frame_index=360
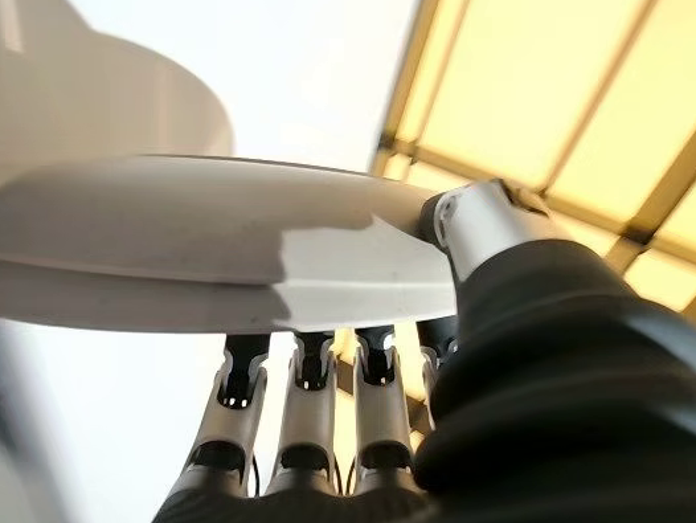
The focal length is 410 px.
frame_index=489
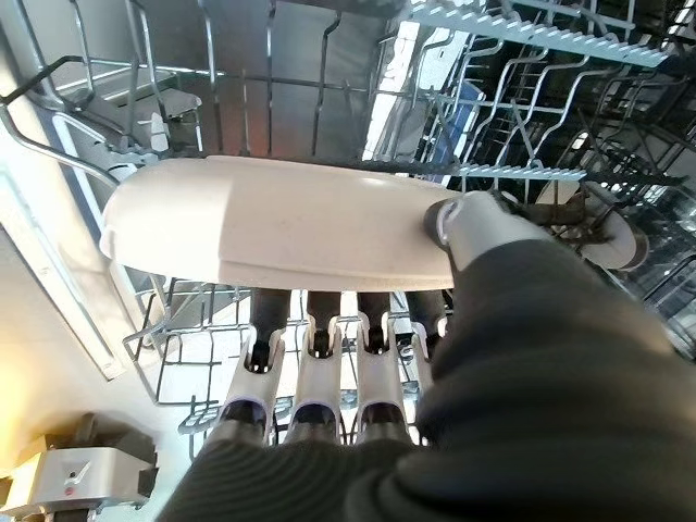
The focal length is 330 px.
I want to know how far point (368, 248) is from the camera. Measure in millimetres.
101
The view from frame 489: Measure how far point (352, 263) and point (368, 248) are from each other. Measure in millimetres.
7
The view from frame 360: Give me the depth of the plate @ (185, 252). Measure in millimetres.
105
